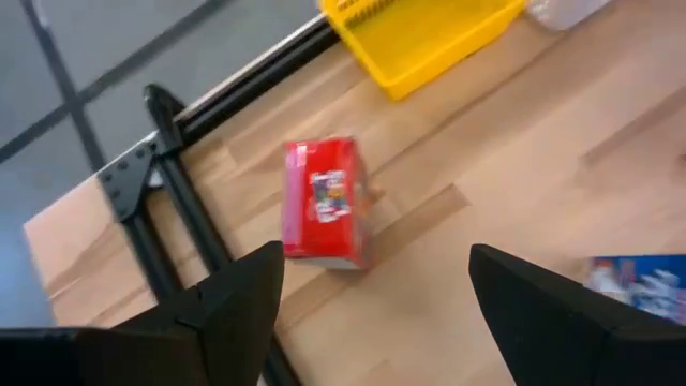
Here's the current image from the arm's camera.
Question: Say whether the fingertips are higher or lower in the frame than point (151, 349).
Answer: higher

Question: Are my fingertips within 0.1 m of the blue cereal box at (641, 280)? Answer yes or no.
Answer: no

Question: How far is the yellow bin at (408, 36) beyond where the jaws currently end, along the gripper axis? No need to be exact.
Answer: 0.27 m

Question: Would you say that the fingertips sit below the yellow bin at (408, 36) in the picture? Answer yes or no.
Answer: yes

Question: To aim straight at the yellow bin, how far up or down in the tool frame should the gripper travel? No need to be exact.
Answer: up by 0.09 m

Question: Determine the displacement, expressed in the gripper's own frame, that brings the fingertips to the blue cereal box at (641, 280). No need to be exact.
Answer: right by 0.16 m, then down by 0.06 m, then forward by 0.07 m

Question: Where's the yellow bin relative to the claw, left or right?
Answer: right

